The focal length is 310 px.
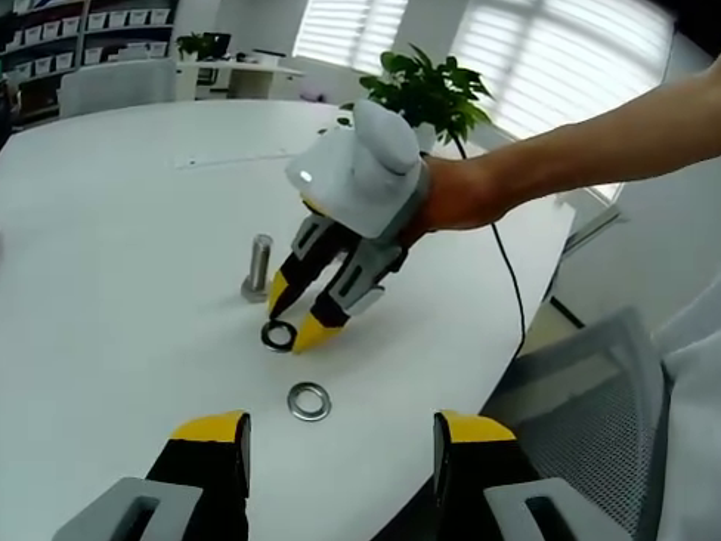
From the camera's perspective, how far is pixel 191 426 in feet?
0.269

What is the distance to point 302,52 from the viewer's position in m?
3.354

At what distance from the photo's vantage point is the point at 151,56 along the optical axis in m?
2.597

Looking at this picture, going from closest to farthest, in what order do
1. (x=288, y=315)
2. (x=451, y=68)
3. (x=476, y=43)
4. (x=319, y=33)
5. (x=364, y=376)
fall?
(x=364, y=376) → (x=288, y=315) → (x=451, y=68) → (x=476, y=43) → (x=319, y=33)

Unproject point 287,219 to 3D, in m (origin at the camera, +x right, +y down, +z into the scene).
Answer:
(-0.104, -0.074, 0.434)

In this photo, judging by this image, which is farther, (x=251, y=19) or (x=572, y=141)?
(x=251, y=19)

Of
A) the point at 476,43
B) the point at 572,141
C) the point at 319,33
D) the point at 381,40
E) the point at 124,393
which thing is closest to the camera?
the point at 124,393

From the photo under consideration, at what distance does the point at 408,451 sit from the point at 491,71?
2906mm

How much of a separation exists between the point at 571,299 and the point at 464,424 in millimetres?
2700

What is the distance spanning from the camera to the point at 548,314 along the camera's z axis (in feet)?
7.026

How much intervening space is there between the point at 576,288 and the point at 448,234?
7.362 feet

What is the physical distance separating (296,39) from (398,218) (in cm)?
438.4

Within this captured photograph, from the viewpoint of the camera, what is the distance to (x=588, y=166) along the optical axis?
0.199 metres

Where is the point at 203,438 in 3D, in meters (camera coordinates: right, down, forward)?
(-0.048, 0.052, 0.078)

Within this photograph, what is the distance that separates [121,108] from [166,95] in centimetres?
16.1

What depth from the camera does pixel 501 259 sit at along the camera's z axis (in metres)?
0.568

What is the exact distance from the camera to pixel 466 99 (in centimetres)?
82.5

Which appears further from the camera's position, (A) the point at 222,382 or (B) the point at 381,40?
(B) the point at 381,40

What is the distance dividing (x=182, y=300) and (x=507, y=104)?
2791mm

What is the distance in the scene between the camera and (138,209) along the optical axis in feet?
1.133

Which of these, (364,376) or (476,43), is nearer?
(364,376)

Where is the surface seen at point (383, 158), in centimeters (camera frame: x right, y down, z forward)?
(1.3, -5.9, 15.7)

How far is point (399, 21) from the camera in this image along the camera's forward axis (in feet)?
8.073
